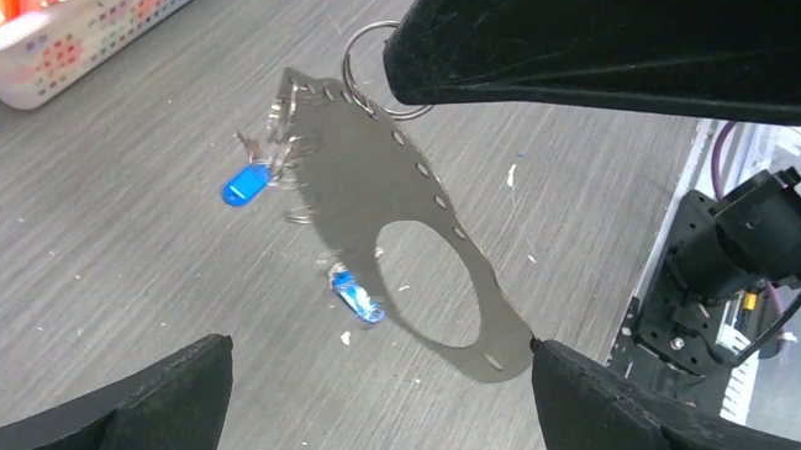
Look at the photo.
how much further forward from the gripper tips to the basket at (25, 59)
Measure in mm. 274
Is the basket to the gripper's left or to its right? left
